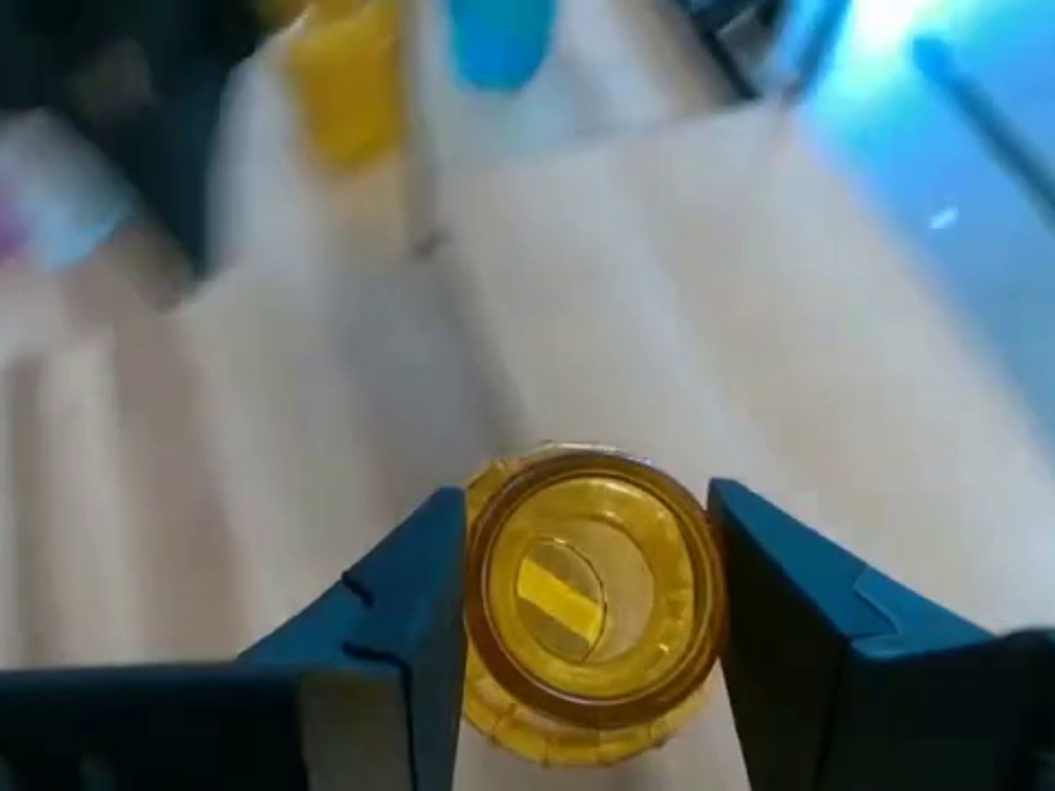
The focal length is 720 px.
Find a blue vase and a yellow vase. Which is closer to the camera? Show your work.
Blue vase: pixel (508, 51), depth: about 40.1 cm
Yellow vase: pixel (341, 47), depth: about 33.0 cm
Compare the depths: 33.0 < 40.1
Closer: yellow vase
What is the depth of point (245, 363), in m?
0.334
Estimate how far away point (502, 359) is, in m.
0.291
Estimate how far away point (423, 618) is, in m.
0.066
